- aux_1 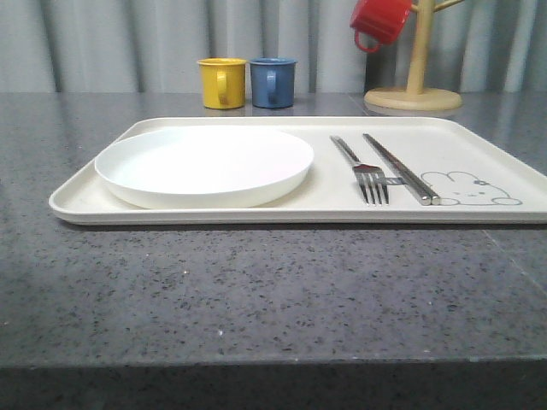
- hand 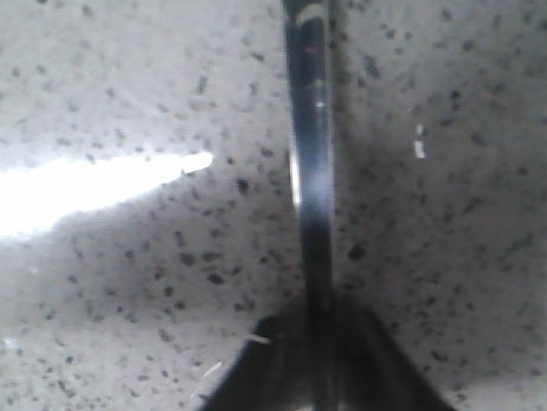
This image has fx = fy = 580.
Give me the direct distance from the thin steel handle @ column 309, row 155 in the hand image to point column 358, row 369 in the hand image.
40 mm
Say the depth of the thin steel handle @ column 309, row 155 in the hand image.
110 mm
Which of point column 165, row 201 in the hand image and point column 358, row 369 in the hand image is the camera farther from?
point column 165, row 201 in the hand image
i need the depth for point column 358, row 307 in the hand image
121 mm
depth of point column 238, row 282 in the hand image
120 mm
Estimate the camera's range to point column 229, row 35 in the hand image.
105 mm
